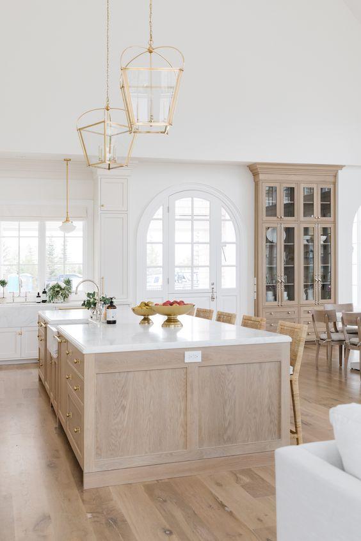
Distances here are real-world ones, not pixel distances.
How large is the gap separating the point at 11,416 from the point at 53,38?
16.8 feet

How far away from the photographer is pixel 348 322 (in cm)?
659

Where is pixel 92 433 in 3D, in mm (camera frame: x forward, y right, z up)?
(3312, -531, -987)

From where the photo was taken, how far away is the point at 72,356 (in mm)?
3930

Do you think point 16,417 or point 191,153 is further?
point 191,153

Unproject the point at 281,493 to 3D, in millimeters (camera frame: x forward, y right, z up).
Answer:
(1877, 347, -765)

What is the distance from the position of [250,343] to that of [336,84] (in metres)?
6.38

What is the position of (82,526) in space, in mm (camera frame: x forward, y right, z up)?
(2848, -510, -1330)

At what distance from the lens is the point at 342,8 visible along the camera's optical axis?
8.65 meters

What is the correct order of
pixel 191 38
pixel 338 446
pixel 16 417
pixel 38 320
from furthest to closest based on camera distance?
pixel 191 38, pixel 38 320, pixel 16 417, pixel 338 446

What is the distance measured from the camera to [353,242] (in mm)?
9891

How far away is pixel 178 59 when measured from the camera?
8.03 metres

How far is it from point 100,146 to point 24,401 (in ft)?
9.09

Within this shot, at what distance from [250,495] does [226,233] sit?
5.88 metres

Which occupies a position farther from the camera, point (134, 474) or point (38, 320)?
point (38, 320)

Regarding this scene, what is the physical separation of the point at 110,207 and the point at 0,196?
1.71 m

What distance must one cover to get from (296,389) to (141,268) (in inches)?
186

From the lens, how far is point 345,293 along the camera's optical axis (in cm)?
912

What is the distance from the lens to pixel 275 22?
838 cm

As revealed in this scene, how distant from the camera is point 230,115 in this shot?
821 centimetres

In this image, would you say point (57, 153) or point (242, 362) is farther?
point (57, 153)

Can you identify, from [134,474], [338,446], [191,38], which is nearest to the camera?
[338,446]

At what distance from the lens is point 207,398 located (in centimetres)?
359
